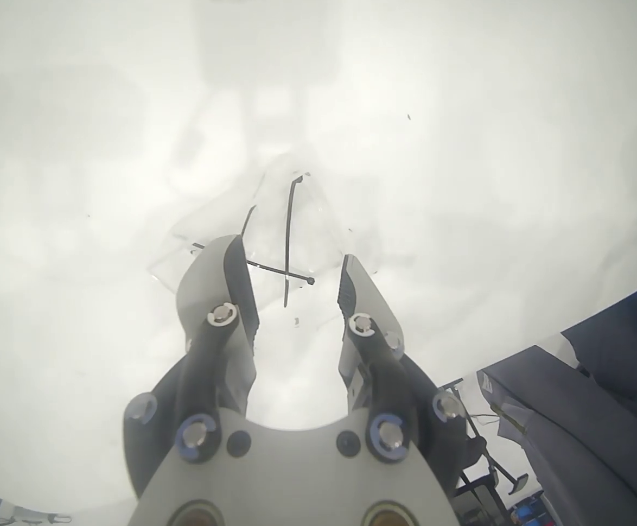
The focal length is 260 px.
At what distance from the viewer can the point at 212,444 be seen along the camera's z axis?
0.182 feet

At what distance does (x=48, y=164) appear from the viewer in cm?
12.0

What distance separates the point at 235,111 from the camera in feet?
0.443

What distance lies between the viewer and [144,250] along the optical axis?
158 millimetres

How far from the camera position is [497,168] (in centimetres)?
19.9

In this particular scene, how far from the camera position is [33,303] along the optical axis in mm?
154

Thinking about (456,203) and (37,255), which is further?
(456,203)

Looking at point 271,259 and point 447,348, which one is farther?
point 447,348

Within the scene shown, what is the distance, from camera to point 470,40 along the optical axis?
14.8 cm

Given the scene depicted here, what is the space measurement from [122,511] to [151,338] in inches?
14.63

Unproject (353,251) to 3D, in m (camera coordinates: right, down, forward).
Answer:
(0.027, -0.009, 0.202)

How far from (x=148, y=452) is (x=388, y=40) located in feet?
0.665

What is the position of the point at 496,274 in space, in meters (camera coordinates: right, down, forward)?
(0.175, 0.012, 0.262)

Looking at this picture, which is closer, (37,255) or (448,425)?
(448,425)

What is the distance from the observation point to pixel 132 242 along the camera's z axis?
0.153 meters

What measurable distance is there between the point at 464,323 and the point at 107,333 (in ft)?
1.106

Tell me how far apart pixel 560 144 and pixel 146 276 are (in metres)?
0.328
